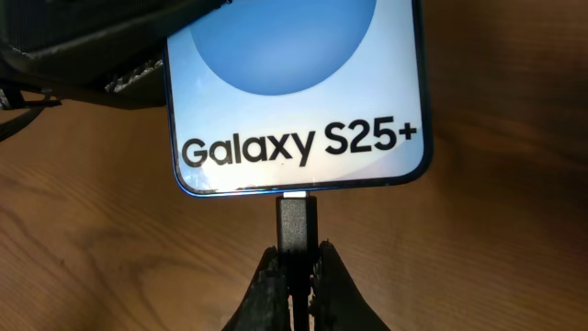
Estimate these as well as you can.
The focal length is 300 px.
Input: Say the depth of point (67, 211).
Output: 37.5 cm
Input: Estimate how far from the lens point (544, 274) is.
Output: 21.0 cm
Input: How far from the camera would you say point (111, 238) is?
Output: 34.1 cm
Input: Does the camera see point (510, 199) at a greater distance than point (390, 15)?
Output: yes
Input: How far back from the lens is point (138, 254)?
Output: 32.5 cm
